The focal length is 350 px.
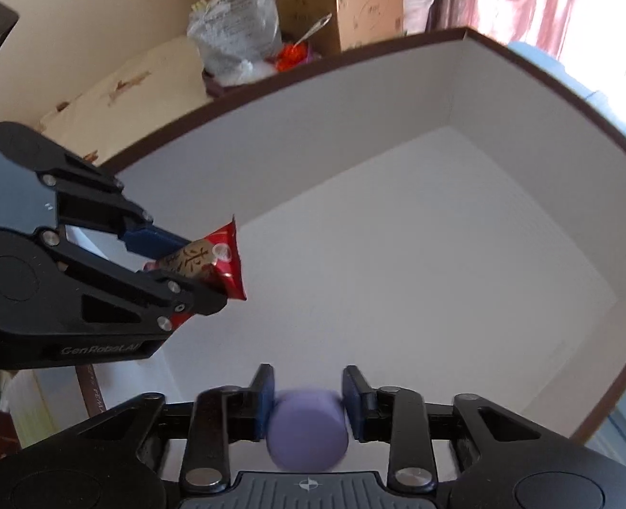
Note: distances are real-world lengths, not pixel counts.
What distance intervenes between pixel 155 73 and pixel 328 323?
112.0 centimetres

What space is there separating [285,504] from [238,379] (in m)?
0.167

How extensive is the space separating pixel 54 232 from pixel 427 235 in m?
0.220

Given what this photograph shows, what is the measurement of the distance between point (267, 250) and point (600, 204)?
0.806 ft

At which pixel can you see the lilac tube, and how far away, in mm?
(307, 427), 101 mm

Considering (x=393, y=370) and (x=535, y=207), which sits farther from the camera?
(x=535, y=207)

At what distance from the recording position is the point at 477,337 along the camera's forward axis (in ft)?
0.654

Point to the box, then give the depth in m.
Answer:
[309, 100], 0.238 m

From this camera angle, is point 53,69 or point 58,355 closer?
point 58,355

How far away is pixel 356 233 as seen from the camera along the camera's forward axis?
250 millimetres

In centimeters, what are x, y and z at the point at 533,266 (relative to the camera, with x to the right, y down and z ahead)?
(15.7, 0.5, 21.9)

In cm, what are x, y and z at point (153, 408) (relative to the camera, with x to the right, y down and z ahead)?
(-4.0, 3.8, 7.8)

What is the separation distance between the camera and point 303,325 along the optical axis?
219mm

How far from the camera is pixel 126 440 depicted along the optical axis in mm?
61

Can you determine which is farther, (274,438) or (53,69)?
(53,69)

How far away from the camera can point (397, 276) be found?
228mm

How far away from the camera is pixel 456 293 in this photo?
21.6 centimetres

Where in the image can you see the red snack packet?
[218, 263]

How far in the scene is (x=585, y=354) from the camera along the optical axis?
0.603ft

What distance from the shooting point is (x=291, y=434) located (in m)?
0.101
